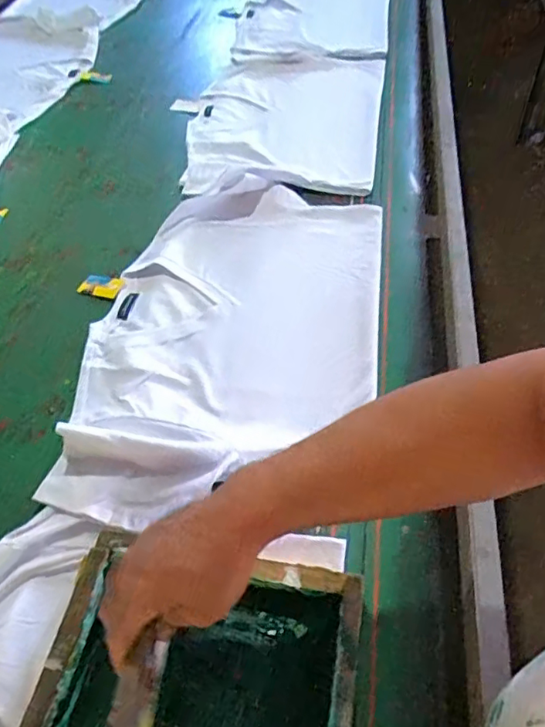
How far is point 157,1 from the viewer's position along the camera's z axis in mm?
1496

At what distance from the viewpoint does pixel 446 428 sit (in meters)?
0.39

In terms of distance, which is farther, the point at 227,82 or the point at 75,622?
the point at 227,82

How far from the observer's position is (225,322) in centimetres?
76.7

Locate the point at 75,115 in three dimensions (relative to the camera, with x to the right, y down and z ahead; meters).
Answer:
(-0.396, -0.498, 1.120)

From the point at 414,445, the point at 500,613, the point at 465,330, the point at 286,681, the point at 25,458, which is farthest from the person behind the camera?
the point at 465,330

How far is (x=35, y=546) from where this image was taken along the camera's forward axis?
570 mm

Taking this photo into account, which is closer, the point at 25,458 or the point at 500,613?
the point at 500,613

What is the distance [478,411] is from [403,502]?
0.290ft

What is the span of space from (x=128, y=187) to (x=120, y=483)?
57.2cm

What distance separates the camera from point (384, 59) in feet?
4.07

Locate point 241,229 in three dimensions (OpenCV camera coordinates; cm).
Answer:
(-5.0, -21.3, 88.9)

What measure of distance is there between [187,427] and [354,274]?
35.1 centimetres

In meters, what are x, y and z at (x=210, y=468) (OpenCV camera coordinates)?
(-0.068, 0.115, 0.614)

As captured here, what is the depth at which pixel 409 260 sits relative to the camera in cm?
88.6

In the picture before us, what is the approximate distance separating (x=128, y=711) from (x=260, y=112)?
1.09 m

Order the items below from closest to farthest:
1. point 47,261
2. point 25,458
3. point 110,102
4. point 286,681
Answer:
point 286,681 → point 25,458 → point 47,261 → point 110,102

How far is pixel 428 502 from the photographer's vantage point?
0.42m

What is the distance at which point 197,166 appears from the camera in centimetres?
100.1

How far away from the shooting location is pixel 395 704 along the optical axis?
20.83 inches

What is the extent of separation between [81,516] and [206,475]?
13.7 centimetres

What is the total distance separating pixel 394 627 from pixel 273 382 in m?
0.31

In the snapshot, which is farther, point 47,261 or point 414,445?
point 47,261
